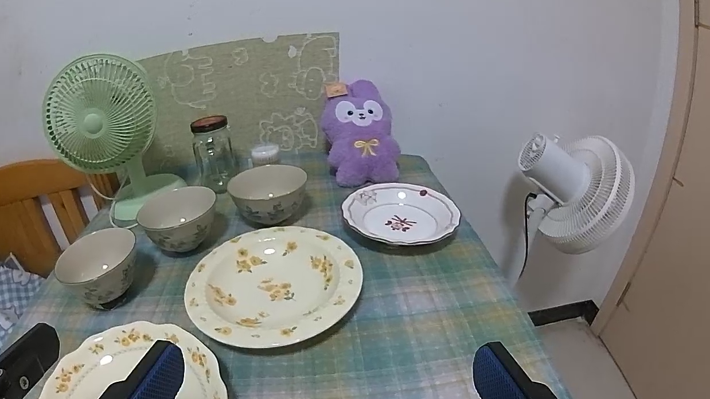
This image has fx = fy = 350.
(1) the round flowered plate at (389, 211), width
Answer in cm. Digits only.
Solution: 17.3
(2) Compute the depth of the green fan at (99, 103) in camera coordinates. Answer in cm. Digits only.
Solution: 43.7
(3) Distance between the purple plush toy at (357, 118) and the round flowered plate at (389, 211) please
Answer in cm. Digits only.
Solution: 19.8
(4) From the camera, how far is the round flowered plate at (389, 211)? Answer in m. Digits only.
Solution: 0.552
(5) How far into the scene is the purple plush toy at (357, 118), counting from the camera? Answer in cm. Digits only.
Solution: 62.4
